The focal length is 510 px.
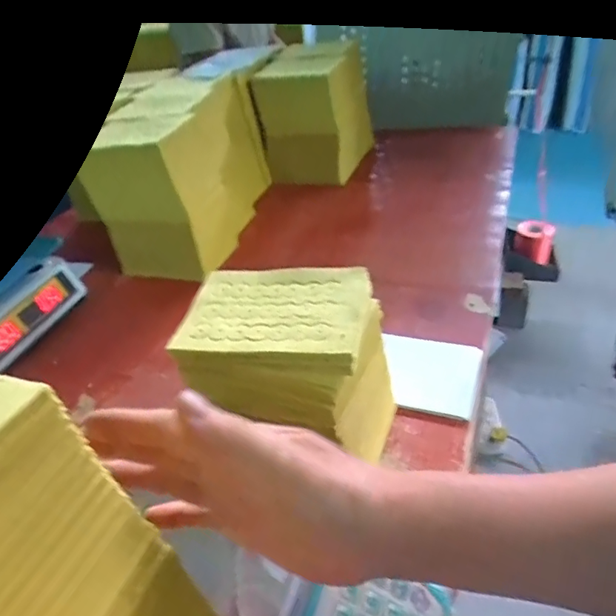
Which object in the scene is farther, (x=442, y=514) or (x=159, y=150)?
(x=159, y=150)

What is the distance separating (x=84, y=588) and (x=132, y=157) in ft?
1.993

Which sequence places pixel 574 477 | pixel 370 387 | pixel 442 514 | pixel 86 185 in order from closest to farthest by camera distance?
pixel 442 514, pixel 574 477, pixel 370 387, pixel 86 185

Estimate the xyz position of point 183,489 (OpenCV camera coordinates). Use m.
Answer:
(-0.068, 0.099, 0.274)

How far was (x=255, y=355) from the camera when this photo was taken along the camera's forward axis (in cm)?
41.2

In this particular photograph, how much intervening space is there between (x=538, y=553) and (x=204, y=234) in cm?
61.2

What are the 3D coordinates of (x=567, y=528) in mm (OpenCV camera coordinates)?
(136, 115, 264)

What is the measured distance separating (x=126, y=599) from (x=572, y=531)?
0.221 metres

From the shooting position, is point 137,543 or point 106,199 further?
point 106,199

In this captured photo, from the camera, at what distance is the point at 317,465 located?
0.226 meters

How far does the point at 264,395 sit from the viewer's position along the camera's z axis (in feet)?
1.414

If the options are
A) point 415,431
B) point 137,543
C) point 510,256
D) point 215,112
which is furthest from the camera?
point 510,256

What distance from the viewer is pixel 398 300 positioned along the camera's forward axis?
0.690 meters

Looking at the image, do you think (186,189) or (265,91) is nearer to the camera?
(186,189)

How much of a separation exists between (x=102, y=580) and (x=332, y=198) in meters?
0.798

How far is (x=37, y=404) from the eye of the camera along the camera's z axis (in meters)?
0.174

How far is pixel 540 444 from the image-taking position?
169.4cm

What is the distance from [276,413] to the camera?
17.14 inches

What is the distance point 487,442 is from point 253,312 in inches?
47.88

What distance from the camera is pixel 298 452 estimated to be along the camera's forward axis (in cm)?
22.9

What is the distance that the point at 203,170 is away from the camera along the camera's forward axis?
75.6 cm

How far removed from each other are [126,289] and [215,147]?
0.267 m

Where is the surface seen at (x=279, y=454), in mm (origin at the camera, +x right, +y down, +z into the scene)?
(-13, 66, 226)
